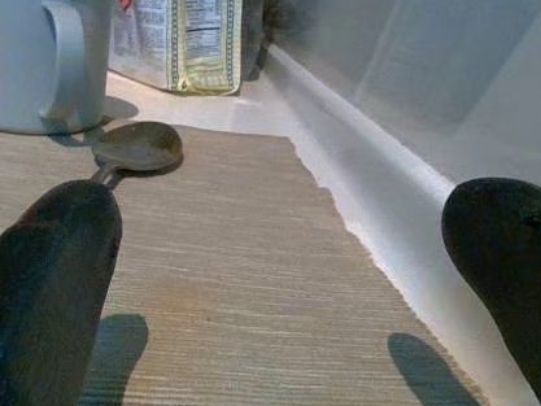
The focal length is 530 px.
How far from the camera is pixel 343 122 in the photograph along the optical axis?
0.29 meters

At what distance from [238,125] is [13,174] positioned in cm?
16.9

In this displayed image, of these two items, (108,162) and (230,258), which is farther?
(108,162)

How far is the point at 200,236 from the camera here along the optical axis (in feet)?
0.63

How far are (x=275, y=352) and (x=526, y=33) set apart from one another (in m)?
0.12

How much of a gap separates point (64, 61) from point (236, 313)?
0.14 m

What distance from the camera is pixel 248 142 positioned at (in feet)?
1.03

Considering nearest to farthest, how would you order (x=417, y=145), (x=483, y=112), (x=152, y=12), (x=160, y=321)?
1. (x=160, y=321)
2. (x=483, y=112)
3. (x=417, y=145)
4. (x=152, y=12)

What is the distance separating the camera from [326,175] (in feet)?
0.89

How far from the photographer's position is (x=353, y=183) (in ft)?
0.82

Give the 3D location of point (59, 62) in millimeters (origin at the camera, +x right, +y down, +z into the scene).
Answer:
(-93, -62, 223)

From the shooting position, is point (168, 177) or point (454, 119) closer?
point (454, 119)

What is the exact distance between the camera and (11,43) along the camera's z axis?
0.785 ft

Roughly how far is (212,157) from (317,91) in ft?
0.40

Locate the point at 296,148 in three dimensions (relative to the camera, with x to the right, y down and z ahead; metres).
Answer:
(0.015, -0.033, 0.318)

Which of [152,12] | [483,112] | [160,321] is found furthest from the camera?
[152,12]

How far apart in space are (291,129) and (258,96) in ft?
0.38

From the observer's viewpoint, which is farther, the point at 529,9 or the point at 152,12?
the point at 152,12

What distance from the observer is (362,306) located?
0.17 metres

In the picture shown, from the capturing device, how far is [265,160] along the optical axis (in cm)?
28.9

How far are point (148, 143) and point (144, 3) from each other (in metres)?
0.19

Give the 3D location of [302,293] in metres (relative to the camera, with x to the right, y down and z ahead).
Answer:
(0.010, 0.028, 0.169)

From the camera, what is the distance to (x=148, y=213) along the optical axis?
0.20 m
